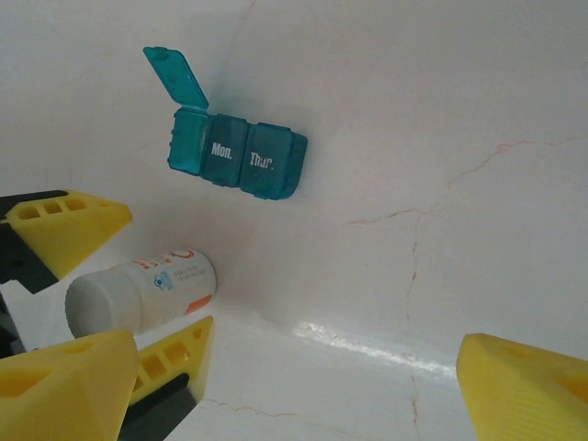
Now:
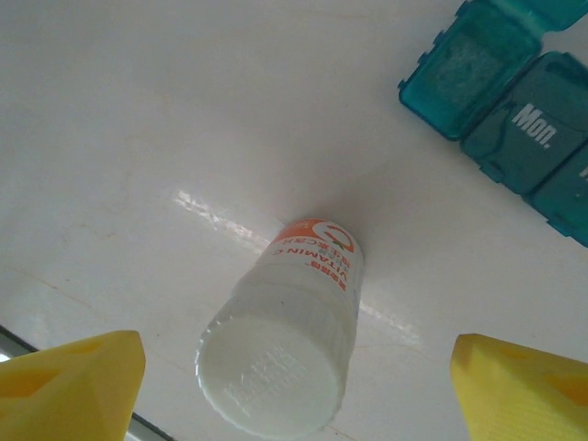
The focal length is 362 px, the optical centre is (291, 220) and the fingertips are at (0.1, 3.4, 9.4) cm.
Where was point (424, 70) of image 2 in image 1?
[173, 148]
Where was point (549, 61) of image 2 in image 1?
[212, 120]
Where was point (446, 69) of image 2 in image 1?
[181, 143]
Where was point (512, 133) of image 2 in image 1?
[215, 159]
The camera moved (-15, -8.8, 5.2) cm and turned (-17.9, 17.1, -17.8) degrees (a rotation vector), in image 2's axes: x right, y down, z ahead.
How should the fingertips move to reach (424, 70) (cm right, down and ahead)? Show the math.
Same point in image 1: (173, 148)
Lens distortion: small
Corrected for the turn = (173, 148) rotated by (17.9, -17.1, 17.8) degrees = (66, -72)
Shift in x = 66 - 424 = -358 px
Pixels from centre = 66 - 291 = -225 px
Depth = (focal length · move right - pixels from centre · move ahead) / shift = (362 · (-15) - (-225) · 5.2) / (-358) = (-5430 - (-1170)) / (-358) = -4260 / (-358) = 11.9 cm
Right of the camera = (x - centre x) · depth / focal length = (424 - 291) · 11.9 / 362 = 4.4 cm
Down from the camera = (y - centre y) · depth / focal length = (70 - 220) · 11.9 / 362 = -4.9 cm
Offset = (right, down, depth) - fingertips = (4.4, -4.9, 11.9) - (0.1, 3.4, 9.4) = (4.3, -8.3, 2.5) cm
Between the fingers? no
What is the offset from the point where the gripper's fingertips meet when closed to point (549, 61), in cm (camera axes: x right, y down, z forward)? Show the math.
Same point in image 1: (212, 120)
Lens distortion: small
Corrected for the turn = (212, 120) rotated by (17.9, -17.1, 17.8) degrees = (130, -86)
Shift in x = 130 - 549 = -419 px
Pixels from centre = 130 - 291 = -161 px
Depth = (focal length · move right - pixels from centre · move ahead) / shift = (362 · (-15) - (-161) · 5.2) / (-419) = (-5430 - (-837.2)) / (-419) = -4592.8 / (-419) = 11.0 cm
Right of the camera = (x - centre x) · depth / focal length = (549 - 291) · 11.0 / 362 = 7.8 cm
Down from the camera = (y - centre y) · depth / focal length = (61 - 220) · 11.0 / 362 = -4.8 cm
Offset = (right, down, depth) - fingertips = (7.8, -4.8, 11.0) - (0.1, 3.4, 9.4) = (7.7, -8.2, 1.6) cm
Between the fingers? no
